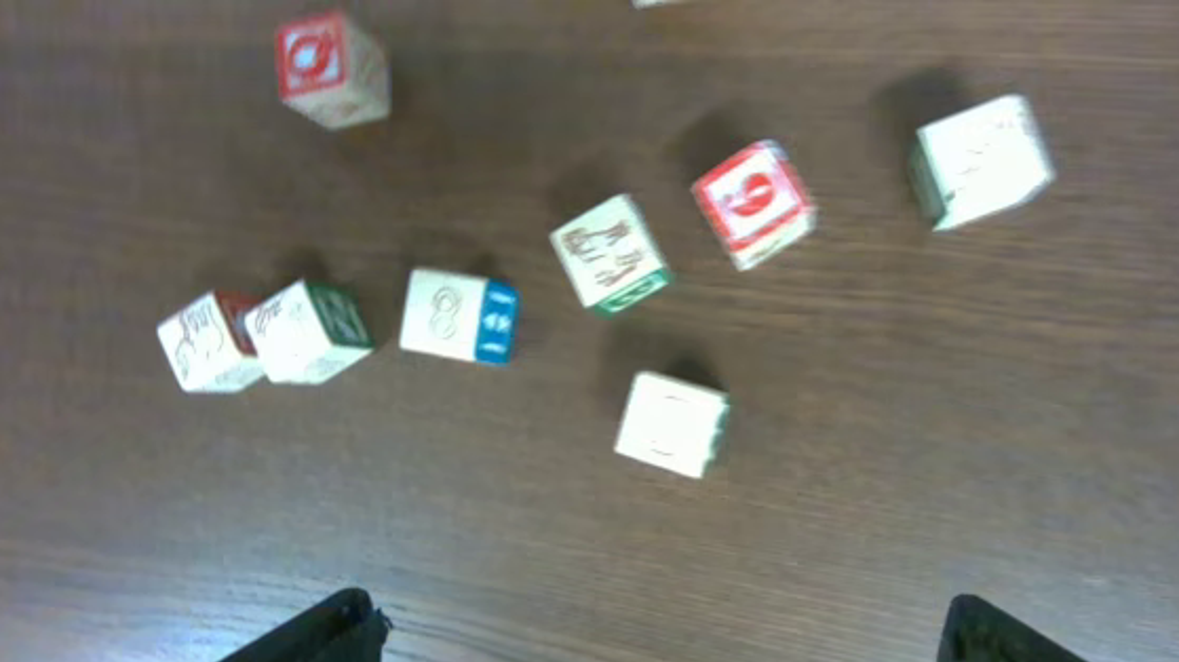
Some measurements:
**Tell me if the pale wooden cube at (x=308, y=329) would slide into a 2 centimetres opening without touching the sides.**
Nope.

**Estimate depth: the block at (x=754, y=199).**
~23 centimetres.

